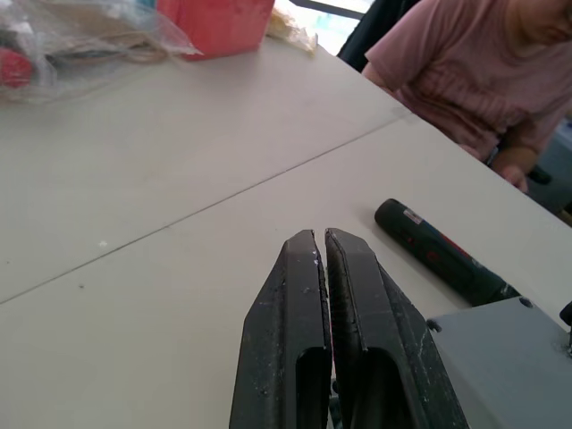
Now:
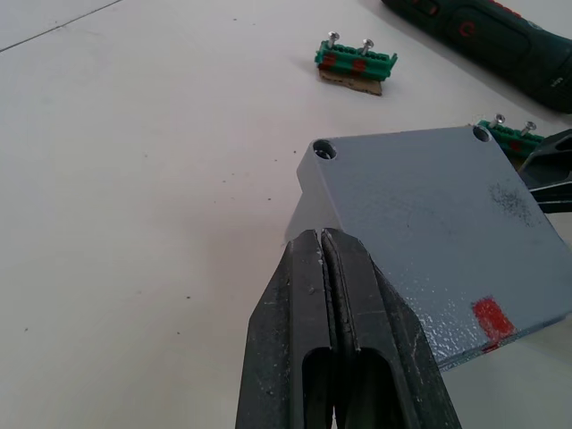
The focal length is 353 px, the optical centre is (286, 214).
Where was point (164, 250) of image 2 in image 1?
[220, 413]
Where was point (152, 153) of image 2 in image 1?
[218, 334]
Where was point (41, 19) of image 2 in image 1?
[155, 220]
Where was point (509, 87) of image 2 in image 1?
[461, 298]
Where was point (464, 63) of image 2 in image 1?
[430, 276]
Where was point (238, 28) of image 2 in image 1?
[278, 236]
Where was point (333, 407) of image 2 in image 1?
on the gripper
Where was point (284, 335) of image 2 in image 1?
on the gripper
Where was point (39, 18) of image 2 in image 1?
[154, 219]
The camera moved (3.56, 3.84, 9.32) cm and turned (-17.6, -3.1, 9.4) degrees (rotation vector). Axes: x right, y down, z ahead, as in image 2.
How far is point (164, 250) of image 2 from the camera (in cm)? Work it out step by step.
In image 1: (220, 413)
Lens distortion: small
Without the rotation = (220, 413) rotated by (17.6, 3.1, -9.4) degrees = (267, 293)
Shift in x = 267 - 164 = 103 px
Pixels from centre = 267 - 286 = -19 px
Depth = (focal length · move right - pixels from centre · move ahead) / shift = (353 · 3.56 - (-19) · 9.32) / 103 = (1256.68 - (-177.08)) / 103 = 1433.76 / 103 = 13.9 cm
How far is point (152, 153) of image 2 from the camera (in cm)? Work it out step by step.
In image 1: (218, 334)
Lens distortion: small
Without the rotation = (218, 334) rotated by (17.6, 3.1, -9.4) degrees = (252, 228)
Shift in x = 252 - 152 = 100 px
Pixels from centre = 252 - 286 = -34 px
Depth = (focal length · move right - pixels from centre · move ahead) / shift = (353 · 3.56 - (-34) · 9.32) / 100 = (1256.68 - (-316.88)) / 100 = 1573.56 / 100 = 15.7 cm
